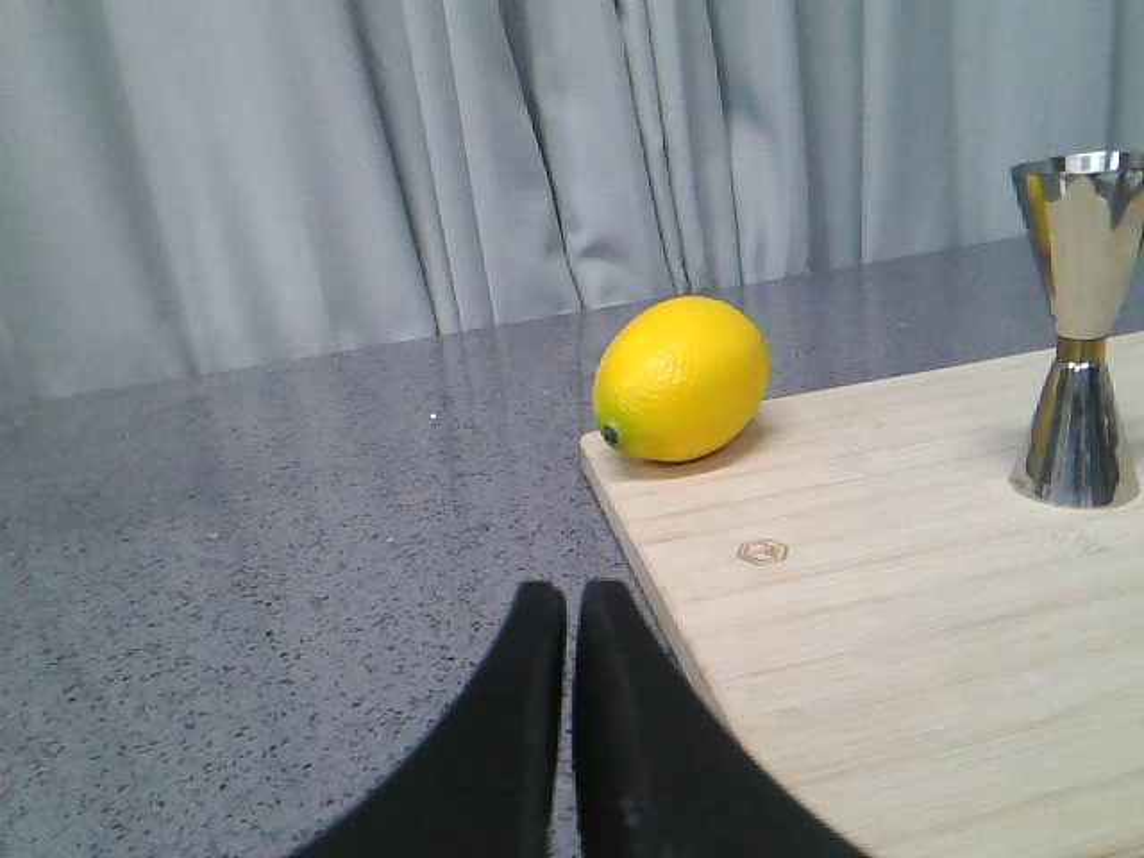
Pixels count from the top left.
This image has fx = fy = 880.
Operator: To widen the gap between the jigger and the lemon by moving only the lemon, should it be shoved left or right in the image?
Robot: left
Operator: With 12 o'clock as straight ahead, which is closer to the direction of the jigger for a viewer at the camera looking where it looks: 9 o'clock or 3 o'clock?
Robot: 3 o'clock
